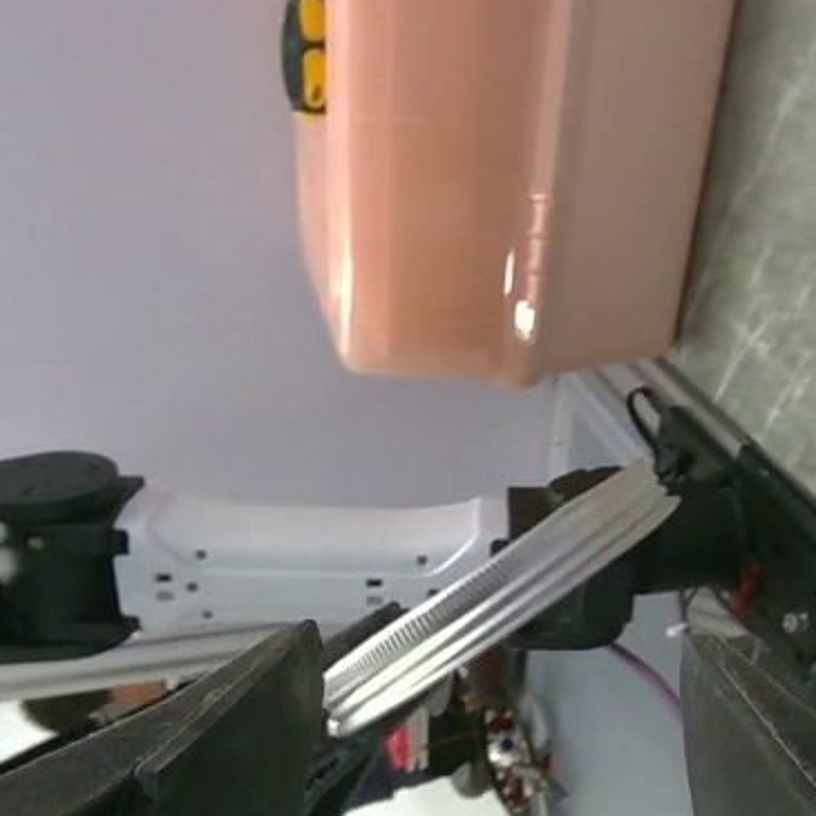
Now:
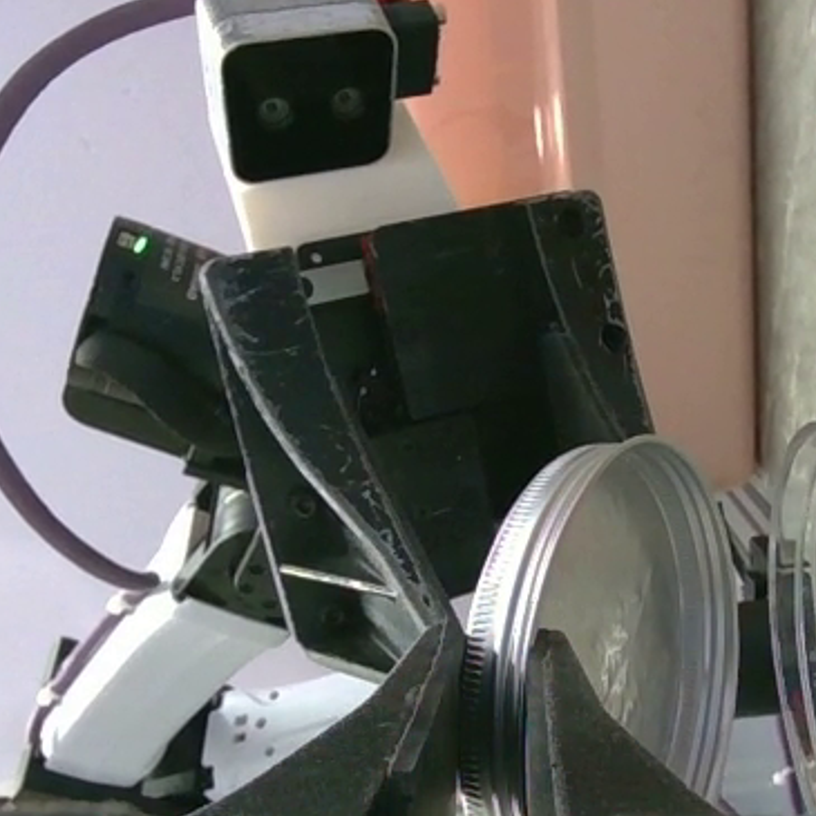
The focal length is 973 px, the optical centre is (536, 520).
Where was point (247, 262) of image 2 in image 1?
moved
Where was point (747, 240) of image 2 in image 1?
[714, 109]
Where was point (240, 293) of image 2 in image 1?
moved
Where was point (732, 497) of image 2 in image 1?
[644, 364]
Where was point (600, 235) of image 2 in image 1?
moved
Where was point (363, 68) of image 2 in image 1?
moved
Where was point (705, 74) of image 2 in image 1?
out of view
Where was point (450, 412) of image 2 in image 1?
moved
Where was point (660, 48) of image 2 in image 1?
out of view
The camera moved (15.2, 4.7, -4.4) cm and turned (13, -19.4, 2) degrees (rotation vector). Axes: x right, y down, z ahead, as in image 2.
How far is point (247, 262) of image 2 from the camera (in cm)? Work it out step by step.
In image 1: it moved, so can't triangulate
Estimated depth ≈ 22.4 cm
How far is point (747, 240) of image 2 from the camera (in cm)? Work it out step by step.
In image 1: (714, 109)
Lens distortion: small
With the camera's turn undone = (714, 109) rotated by (-13, 19.4, -2) degrees = (1053, 306)
Disparity in x = 1053 - 747 = 306 px
Pixels from centre = 1053 - 536 = 517 px
Depth = (focal length · move right - pixels from centre · move ahead) / disparity = (973 · 15.2 - 517 · (-4.4)) / 306 = (14789.6 - (-2274.8)) / 306 = 17064.4 / 306 = 55.8 cm
